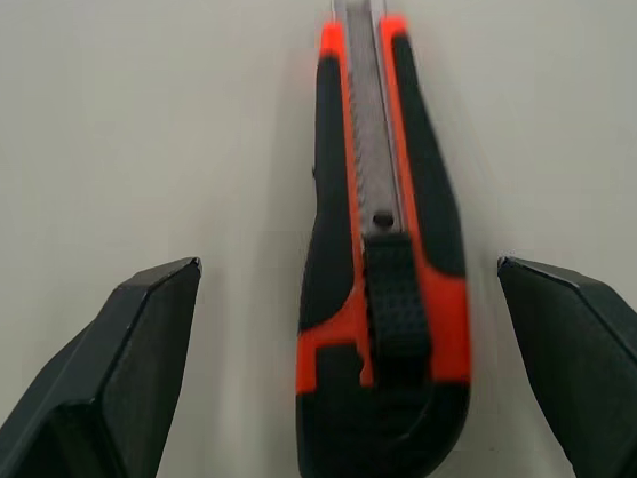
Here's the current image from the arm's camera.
- Estimate the distance between the camera and the knife near (380, 307). In m, please. Answer in a sentence.
- Looking through the camera, the knife near (380, 307) is about 0.093 m away.
- Estimate the distance between the camera and the spot at (119, 359). In m, please. Answer in a sentence.
- Looking through the camera, the spot at (119, 359) is about 0.062 m away.
- Estimate the distance between the camera and the spot at (512, 468). In m, please. Answer in a sentence.
- Looking through the camera, the spot at (512, 468) is about 0.091 m away.
- Estimate the distance between the camera and the spot at (419, 377). In m, please. Answer in a sentence.
- Looking through the camera, the spot at (419, 377) is about 0.089 m away.
- Estimate the distance between the camera and the spot at (432, 384). In m, please. Answer in a sentence.
- Looking through the camera, the spot at (432, 384) is about 0.088 m away.
- Estimate the distance between the camera and the spot at (347, 377). In m, please. Answer in a sentence.
- Looking through the camera, the spot at (347, 377) is about 0.090 m away.
